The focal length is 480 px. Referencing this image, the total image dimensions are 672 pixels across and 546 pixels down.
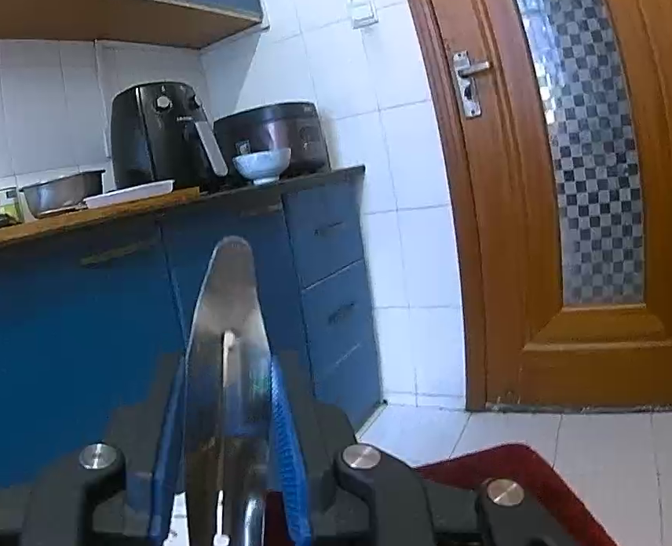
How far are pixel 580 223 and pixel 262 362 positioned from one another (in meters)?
1.306

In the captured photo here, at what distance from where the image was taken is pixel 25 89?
100.2cm

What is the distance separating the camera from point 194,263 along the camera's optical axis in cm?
87.1

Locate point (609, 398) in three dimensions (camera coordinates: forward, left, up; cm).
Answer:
(124.9, -84.1, -37.3)

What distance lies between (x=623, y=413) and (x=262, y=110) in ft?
4.590

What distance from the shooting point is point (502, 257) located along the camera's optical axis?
132.8 centimetres

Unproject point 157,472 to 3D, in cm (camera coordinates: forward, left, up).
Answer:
(7.2, 2.8, -3.4)

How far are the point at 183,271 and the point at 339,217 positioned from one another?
622 mm

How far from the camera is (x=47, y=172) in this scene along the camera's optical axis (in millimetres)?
1075

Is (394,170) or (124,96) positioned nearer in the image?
(124,96)

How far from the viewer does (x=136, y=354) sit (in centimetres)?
74.3

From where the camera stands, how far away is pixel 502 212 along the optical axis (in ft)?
4.254

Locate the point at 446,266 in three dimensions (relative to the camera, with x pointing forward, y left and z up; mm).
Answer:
(1426, -334, 17)

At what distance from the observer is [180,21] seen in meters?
1.256

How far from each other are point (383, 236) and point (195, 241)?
743 mm

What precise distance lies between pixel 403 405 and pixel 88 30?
5.047ft

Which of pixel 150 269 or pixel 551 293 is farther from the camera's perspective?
pixel 551 293

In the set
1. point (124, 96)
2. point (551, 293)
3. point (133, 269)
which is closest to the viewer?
point (133, 269)

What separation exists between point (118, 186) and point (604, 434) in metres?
1.494

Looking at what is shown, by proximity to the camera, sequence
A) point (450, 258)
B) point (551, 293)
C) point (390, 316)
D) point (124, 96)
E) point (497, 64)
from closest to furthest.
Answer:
point (124, 96)
point (497, 64)
point (551, 293)
point (450, 258)
point (390, 316)

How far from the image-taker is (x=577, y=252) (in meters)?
1.233

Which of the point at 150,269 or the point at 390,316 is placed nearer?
the point at 150,269

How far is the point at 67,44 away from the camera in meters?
1.104
